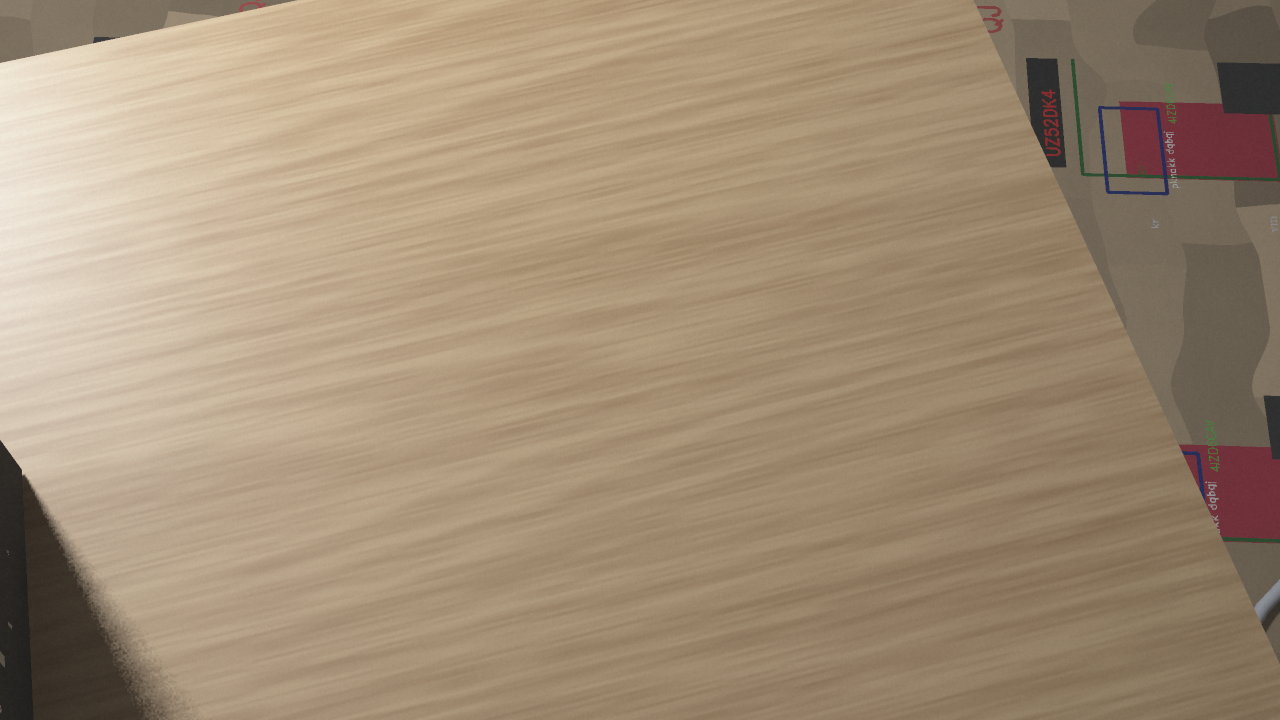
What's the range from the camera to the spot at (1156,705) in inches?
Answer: 14.0 inches
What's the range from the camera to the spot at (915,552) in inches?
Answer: 14.7 inches
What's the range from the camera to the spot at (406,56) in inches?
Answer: 17.4 inches
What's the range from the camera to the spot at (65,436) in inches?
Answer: 15.4 inches
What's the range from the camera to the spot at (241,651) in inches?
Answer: 14.4 inches
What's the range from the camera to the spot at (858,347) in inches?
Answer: 15.7 inches
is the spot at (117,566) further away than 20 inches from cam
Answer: no
